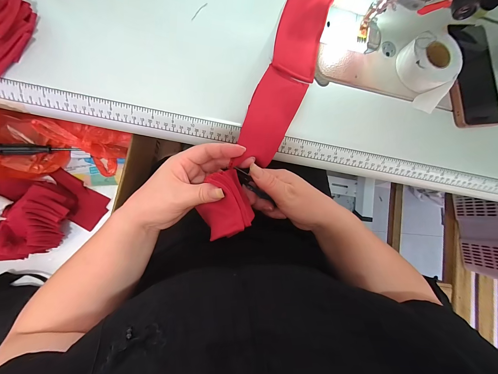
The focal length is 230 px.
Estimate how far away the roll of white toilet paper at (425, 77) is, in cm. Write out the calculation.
Opposite edges: (407, 88), (455, 40)
True size ≈ 9.8 cm
Size in the image = sqrt((455 - 407)^2 + (88 - 40)^2) = 68 px
Depth = focal length * true size / size in the image = 230 * 9.8 / 68 = 33.1 cm
